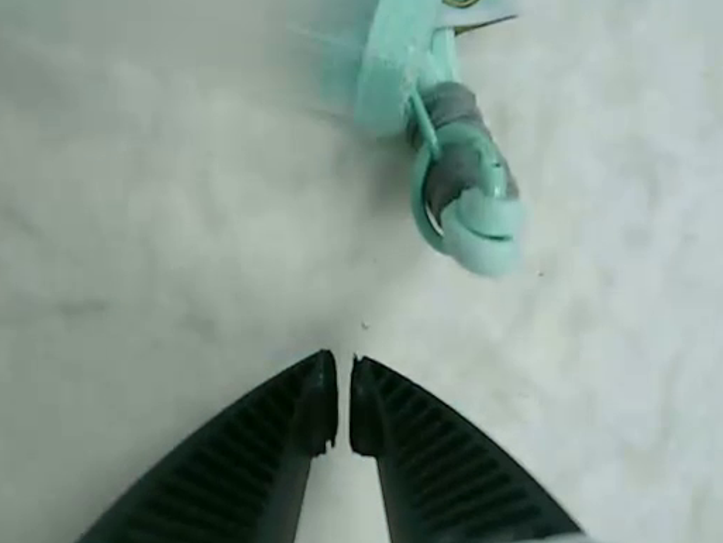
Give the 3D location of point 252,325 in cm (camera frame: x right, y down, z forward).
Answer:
(-2.6, 1.3, 15.4)

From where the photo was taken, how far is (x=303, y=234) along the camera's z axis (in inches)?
6.24

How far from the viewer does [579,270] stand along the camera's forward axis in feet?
0.537

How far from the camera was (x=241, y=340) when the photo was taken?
0.505ft

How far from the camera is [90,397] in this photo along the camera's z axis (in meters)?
0.151

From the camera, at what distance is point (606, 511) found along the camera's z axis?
160 mm

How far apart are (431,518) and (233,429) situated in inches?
1.58

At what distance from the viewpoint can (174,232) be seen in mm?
157

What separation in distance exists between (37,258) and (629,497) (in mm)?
159

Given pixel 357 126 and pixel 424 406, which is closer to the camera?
pixel 424 406

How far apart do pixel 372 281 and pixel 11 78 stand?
0.100 metres

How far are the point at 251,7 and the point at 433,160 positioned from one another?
6.1cm

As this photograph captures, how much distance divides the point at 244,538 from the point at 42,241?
10.0 cm

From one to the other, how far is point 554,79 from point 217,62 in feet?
0.278

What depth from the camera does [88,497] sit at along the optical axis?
0.148m

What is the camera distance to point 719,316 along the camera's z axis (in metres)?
0.167

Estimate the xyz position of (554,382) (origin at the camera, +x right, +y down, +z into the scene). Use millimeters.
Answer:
(50, 29, 161)

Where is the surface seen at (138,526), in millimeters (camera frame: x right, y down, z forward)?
(-31, 36, 89)

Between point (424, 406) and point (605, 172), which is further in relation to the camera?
point (605, 172)

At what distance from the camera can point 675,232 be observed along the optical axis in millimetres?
166
